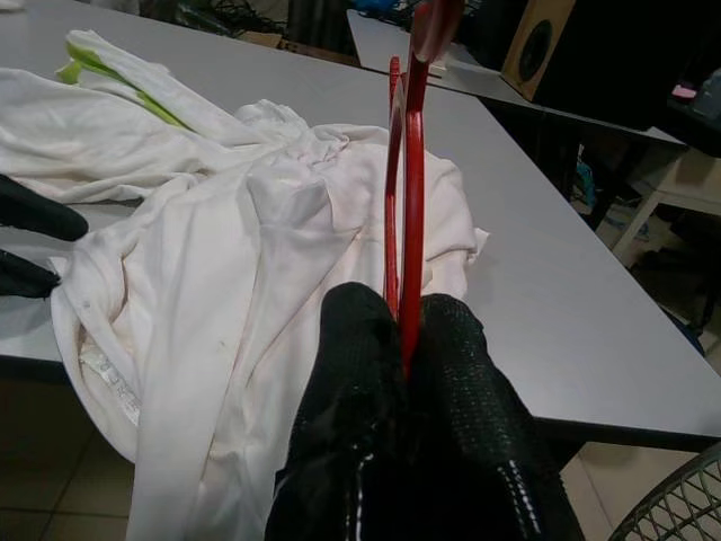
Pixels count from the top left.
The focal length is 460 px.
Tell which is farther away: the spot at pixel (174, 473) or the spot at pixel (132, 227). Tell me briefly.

The spot at pixel (132, 227) is deeper.

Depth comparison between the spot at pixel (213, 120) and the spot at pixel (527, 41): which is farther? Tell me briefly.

I'd go with the spot at pixel (527, 41).

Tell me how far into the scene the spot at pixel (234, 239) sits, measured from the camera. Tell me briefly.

I'd say 9.8 inches.

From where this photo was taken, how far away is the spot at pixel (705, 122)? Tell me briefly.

The camera is 33.9 inches from the spot at pixel (705, 122).

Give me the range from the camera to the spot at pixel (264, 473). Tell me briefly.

That's 7.3 inches.

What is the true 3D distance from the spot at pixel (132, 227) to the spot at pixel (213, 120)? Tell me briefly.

Around 6.3 inches, point to point.

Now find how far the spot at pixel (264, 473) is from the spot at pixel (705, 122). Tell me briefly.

About 41.1 inches apart.

